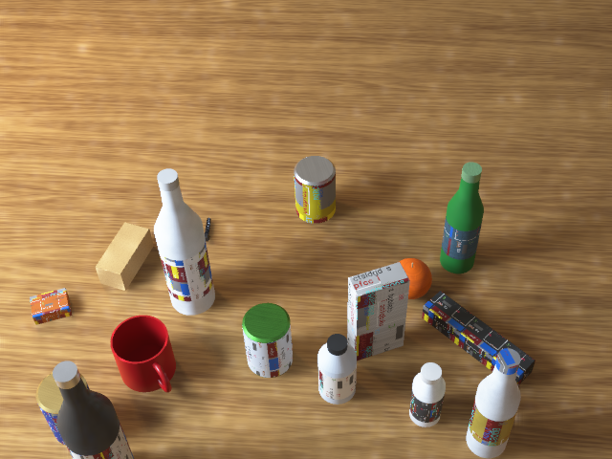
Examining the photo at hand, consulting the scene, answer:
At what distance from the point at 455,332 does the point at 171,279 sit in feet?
1.533

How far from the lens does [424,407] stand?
1291mm

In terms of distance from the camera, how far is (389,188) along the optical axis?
5.441 feet

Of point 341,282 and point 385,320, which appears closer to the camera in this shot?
point 385,320

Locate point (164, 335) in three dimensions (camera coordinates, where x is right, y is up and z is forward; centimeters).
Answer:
(-22.5, -16.8, 139.0)

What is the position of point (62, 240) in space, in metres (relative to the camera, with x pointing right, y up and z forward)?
(-0.446, -0.020, 1.598)

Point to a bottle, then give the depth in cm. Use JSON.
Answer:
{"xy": [463, 223], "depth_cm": 142.1}

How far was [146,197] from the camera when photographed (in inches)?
65.41

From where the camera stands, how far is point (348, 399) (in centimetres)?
136.3

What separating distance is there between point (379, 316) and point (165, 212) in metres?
0.362

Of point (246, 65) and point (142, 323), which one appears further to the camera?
point (246, 65)

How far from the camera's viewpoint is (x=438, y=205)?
1.628 metres

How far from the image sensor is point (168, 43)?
1.967m

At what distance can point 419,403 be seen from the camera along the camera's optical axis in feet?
4.226

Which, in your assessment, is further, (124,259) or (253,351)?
(124,259)

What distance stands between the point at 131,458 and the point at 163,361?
0.164 meters

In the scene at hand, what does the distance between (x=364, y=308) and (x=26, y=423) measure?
1.827ft

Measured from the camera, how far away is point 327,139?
5.746 ft
